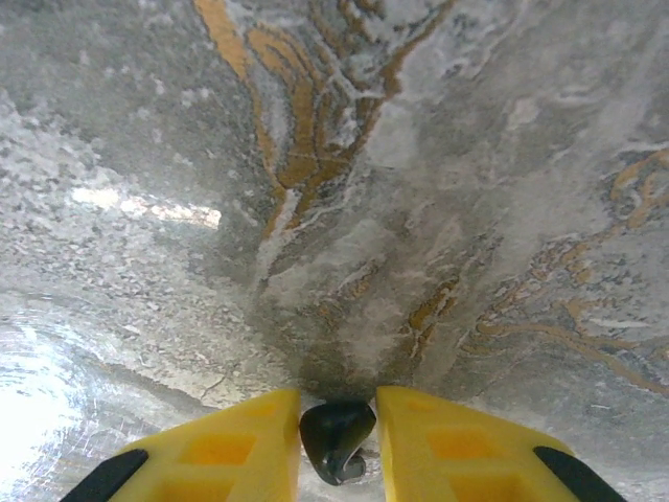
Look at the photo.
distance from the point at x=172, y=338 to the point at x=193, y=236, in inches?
1
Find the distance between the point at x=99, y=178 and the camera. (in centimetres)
6
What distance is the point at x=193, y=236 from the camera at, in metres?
0.07
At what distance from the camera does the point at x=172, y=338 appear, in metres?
0.08
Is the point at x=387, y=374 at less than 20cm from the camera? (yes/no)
Yes
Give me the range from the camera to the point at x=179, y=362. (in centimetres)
9
